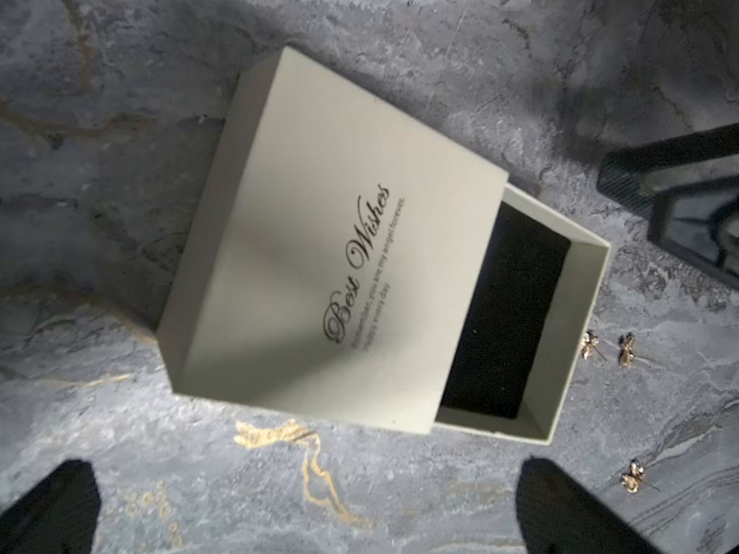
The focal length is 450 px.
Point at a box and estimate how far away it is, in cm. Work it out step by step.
Position in the image: (383, 290)
Edges: (342, 420), (436, 132)
Size in pixels = √((436 - 342)² + (420 - 132)²) = 303 px
Real size ≈ 7.8 cm
Depth = focal length × real size / size in pixels = 450 × 7.8 / 303 = 11.6 cm
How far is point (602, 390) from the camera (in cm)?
23.0
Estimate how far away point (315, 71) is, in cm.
10.7
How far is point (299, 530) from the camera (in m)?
0.163
